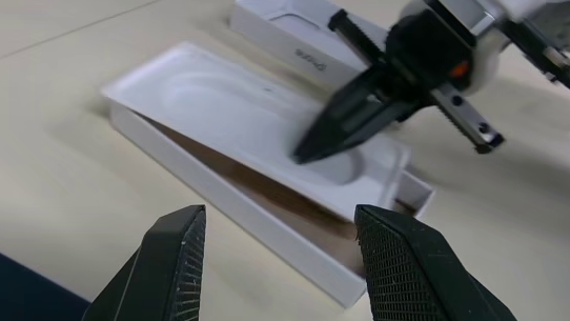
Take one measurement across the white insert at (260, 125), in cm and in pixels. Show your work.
True span ≈ 18.1 cm
Opposite edges: (142, 66), (396, 193)
Apparent span = sqrt((396 - 142)^2 + (193 - 66)^2) = 284 px
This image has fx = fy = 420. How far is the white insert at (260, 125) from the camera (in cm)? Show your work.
Depth = focal length * true span / apparent span = 420 * 18.1 / 284 = 26.8 cm
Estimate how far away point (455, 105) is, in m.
0.213
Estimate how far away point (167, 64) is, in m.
0.286
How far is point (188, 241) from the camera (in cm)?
8.0
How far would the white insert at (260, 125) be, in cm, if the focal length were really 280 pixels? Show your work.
Depth = focal length * true span / apparent span = 280 * 18.1 / 284 = 17.8 cm
